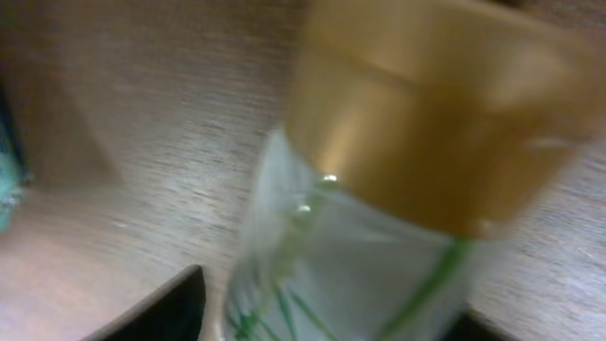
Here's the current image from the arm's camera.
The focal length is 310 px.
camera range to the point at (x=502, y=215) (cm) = 8.0
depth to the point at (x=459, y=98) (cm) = 7.0
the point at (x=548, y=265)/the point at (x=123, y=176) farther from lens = point at (x=123, y=176)
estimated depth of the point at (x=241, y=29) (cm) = 9.1
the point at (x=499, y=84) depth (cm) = 6.7
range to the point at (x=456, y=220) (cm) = 8.2
